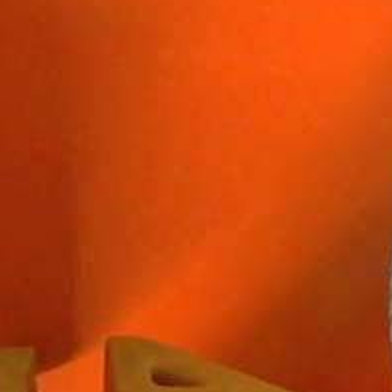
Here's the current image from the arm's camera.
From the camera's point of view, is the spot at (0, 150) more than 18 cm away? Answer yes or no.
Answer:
No
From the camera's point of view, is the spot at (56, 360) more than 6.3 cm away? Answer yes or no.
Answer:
Yes
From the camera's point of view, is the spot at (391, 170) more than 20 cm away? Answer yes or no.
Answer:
No
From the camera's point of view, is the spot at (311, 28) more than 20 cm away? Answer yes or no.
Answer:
No
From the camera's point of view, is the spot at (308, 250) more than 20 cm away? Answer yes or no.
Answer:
No
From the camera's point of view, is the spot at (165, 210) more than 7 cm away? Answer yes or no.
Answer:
Yes
